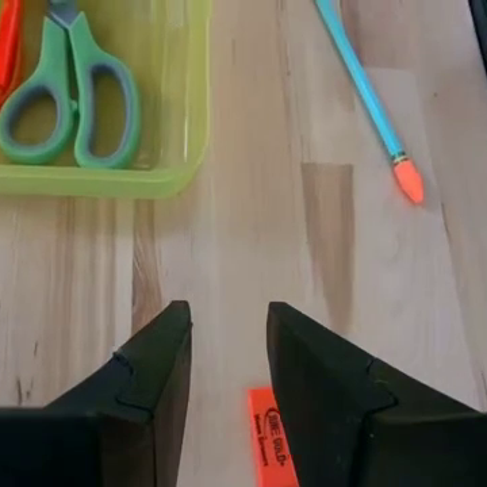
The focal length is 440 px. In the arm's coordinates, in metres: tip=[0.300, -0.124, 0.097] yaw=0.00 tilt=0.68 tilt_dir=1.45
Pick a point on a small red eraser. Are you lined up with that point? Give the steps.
Small red eraser: at (272, 466)
Going straight down, the gripper lands at: (194, 360)
Gap right in the image ≈ 0.038 m
Gap up in the image ≈ -0.049 m
Image right, in the arm's axes = (cos(yaw), sin(yaw)) = (cos(0.00), sin(0.00)) = (1.000, 0.000)
Image up, in the arm's axes = (-sin(yaw), cos(yaw)) = (0.000, 1.000)
Move = gap right × image right + gap up × image up = 0.038 × (1.000, 0.000) + (-0.049) × (0.000, 1.000) = (0.038, -0.049) m
Goal = tip + move = (0.300, -0.124) + (0.038, -0.049) = (0.338, -0.173) m
Distance to move = √(0.038² + (-0.049)²) = 0.062 m
Lined up (within 0.02 m)? 0.062 ≥ 0.02, so no
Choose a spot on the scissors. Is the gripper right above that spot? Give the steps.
Scissors: at (65, 27)
Going straight down, the gripper lands at: (194, 360)
Gap right in the image ≈ -0.079 m
Gap up in the image ≈ 0.189 m
Image right, in the arm's axes = (cos(yaw), sin(yaw)) = (cos(0.00), sin(0.00)) = (1.000, 0.000)
Image up, in the arm's axes = (-sin(yaw), cos(yaw)) = (0.000, 1.000)
Move = gap right × image right + gap up × image up = -0.079 × (1.000, 0.000) + 0.189 × (0.000, 1.000) = (-0.079, 0.189) m
Goal = tip + move = (0.300, -0.124) + (-0.079, 0.189) = (0.221, 0.065) m
Distance to move = √((-0.079)² + 0.189²) = 0.205 m
Lined up (within 0.02 m)? 0.205 ≥ 0.02, so no
